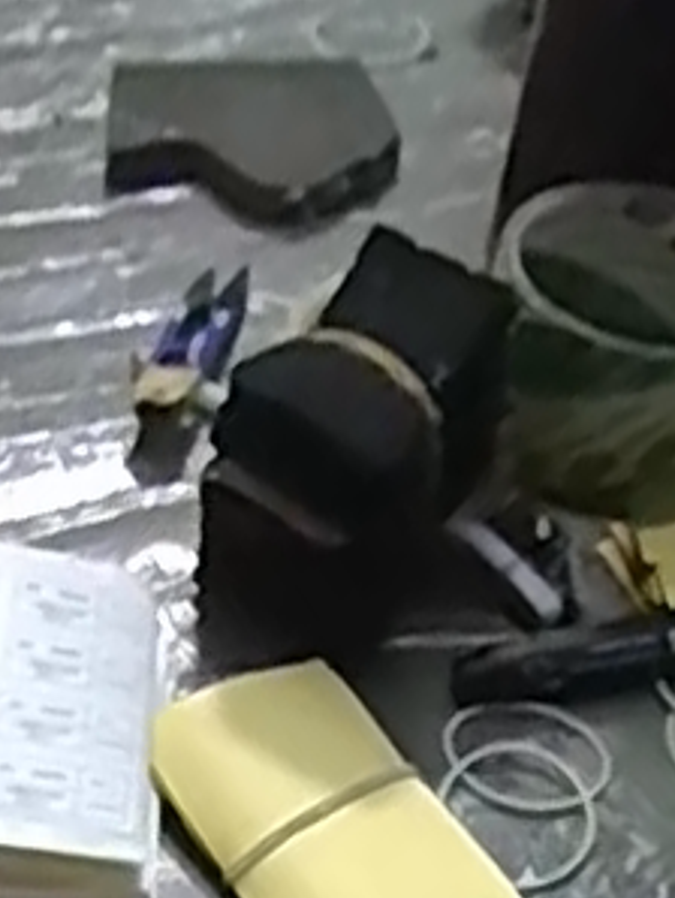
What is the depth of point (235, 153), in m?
0.63
